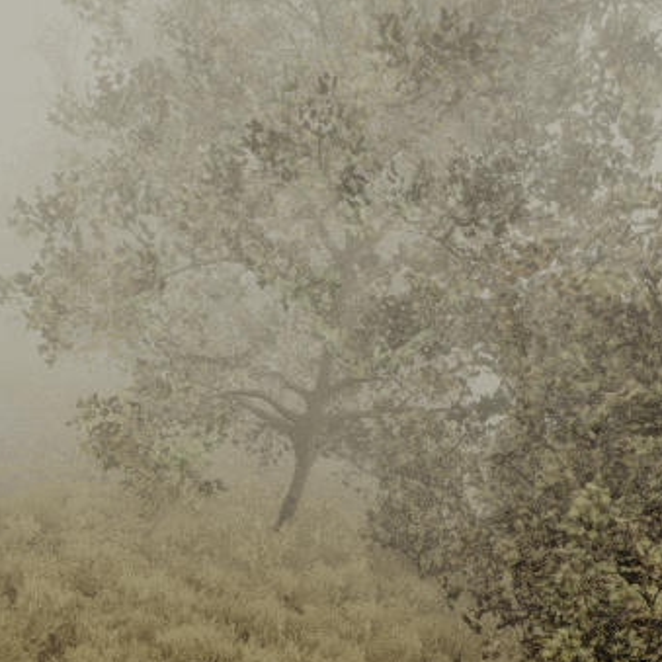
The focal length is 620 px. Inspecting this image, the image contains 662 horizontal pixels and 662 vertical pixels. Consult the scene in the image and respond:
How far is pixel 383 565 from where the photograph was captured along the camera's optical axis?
10.6 m

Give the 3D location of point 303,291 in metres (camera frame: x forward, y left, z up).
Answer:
(8.08, 0.35, 0.43)

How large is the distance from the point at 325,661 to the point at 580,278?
4.87 meters

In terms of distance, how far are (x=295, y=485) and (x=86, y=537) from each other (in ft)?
12.4

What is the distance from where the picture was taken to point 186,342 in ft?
43.4

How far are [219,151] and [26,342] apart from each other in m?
26.8

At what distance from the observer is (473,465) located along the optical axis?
1036 centimetres

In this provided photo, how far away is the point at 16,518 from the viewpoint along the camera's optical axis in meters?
8.56

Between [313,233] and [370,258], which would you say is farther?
[370,258]

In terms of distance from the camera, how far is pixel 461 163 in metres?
9.50

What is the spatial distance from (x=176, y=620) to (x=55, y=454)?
8.39 metres

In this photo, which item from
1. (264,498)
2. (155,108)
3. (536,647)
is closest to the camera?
(536,647)

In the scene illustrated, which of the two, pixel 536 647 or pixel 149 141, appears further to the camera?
pixel 149 141

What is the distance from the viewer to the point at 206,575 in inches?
334

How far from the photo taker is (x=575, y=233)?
1105 centimetres

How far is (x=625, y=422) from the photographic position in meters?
6.88

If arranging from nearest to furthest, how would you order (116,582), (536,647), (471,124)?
(536,647) < (116,582) < (471,124)

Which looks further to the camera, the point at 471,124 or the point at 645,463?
the point at 471,124

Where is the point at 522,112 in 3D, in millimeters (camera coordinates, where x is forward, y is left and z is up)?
(8983, -2549, 2813)

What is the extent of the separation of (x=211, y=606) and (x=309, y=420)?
14.4 ft

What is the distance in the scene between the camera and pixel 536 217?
24.8 ft

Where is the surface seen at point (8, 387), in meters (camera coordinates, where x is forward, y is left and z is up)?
(20.95, 10.88, -2.03)

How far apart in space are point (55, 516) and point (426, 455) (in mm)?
6004
